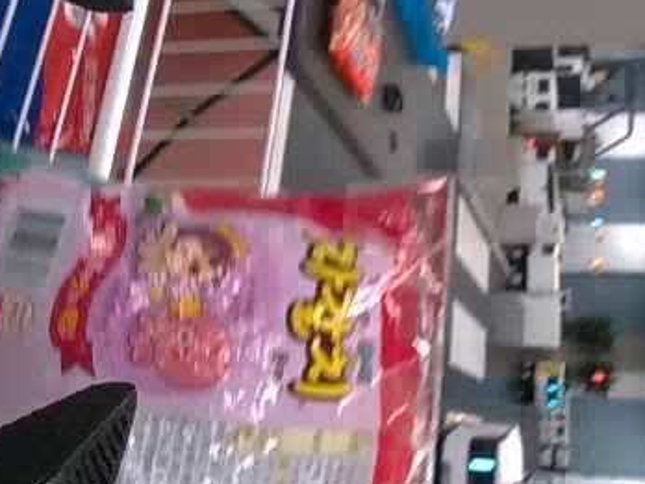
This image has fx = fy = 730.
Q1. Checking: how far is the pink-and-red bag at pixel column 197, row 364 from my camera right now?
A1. The depth is 10.3 inches.

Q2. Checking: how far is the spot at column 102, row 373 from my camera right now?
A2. The depth is 10.2 inches.

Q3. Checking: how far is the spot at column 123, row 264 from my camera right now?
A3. The depth is 10.4 inches.

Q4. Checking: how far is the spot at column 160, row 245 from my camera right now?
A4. The depth is 10.5 inches.

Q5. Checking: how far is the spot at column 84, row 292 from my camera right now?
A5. The depth is 10.3 inches.

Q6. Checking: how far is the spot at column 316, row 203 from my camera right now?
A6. The depth is 11.8 inches.

